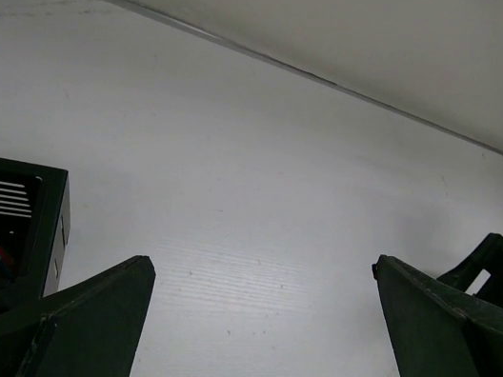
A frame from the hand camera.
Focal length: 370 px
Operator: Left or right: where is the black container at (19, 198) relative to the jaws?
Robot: Left.
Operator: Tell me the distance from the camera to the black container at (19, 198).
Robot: Approx. 29.2cm.
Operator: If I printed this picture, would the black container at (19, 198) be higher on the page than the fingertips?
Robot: Yes.
